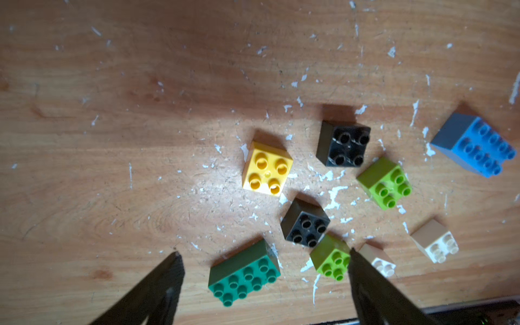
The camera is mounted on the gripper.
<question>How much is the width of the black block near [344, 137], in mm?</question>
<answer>About 37 mm.</answer>
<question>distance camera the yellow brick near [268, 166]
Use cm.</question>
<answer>About 13.4 cm.</answer>
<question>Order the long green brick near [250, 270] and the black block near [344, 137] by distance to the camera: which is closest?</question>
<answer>The black block.</answer>
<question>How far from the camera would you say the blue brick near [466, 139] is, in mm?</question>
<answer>About 157 mm.</answer>
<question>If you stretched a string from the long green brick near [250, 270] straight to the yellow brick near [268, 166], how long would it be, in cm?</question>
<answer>About 10.1 cm.</answer>
